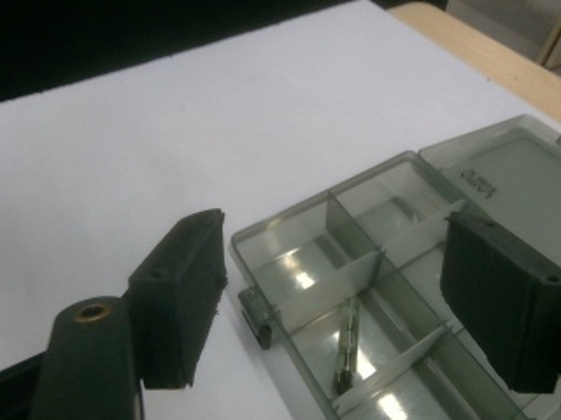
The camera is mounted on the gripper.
> For this image, determine the depth of the point at column 391, row 146.
roughly 30.4 cm
> Which one is deeper in the image, the point at column 213, row 251 or the point at column 295, row 72?
the point at column 295, row 72
> From where the camera is, is the point at column 146, row 118 the more distant one compared to the point at column 447, row 396? True or false?
true
> Give the depth of the point at column 302, row 247 relative to the camera.
roughly 24.6 cm
> Find the distance between the point at column 518, row 298 and the camera.
roughly 6.8 cm
> Let me check the distance from the point at column 146, row 118 to the point at column 447, row 396.
roughly 30.6 cm
